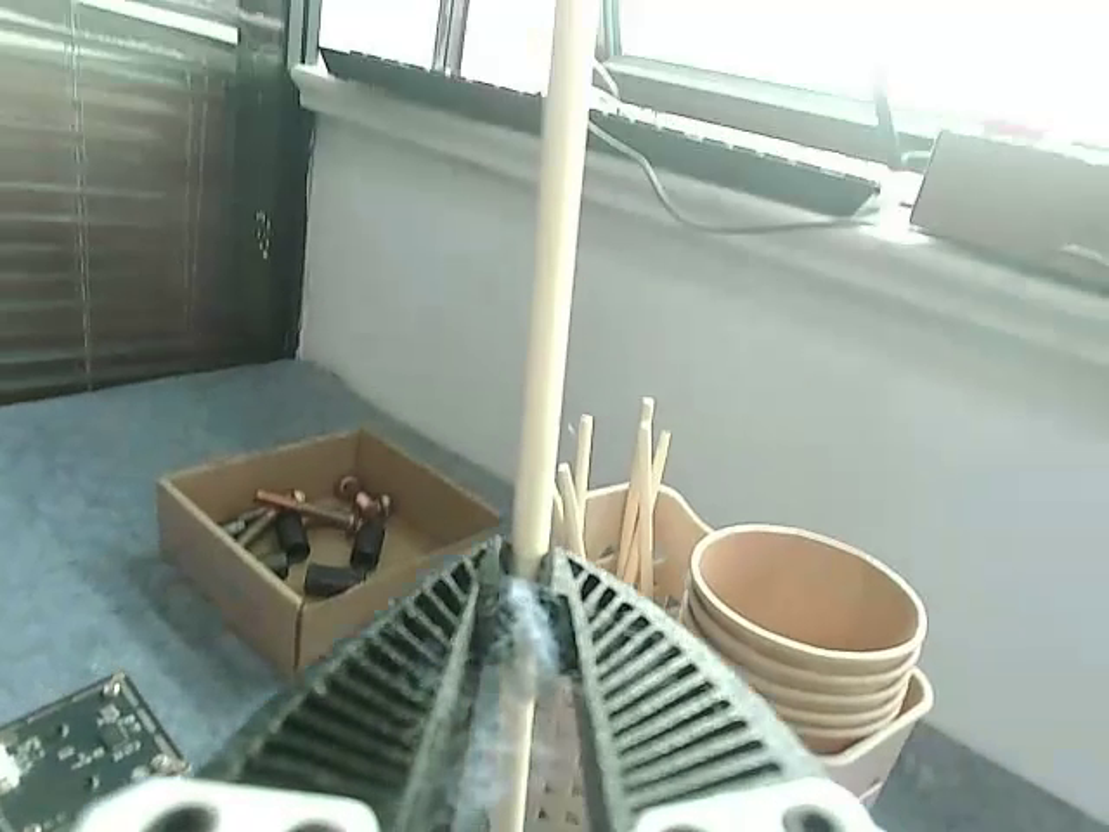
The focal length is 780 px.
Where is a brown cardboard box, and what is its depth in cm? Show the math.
Position in the image: (437, 520)
Opposite edges: (207, 593), (400, 452)
Size in the image = √((400 - 207)² + (593 - 452)²) = 239 px
True size ≈ 15.9 cm
Depth = focal length · true size / size in the image = 780 · 15.9 / 239 = 51.9 cm
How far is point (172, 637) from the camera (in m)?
0.43
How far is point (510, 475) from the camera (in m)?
0.66
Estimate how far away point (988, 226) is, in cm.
39.2
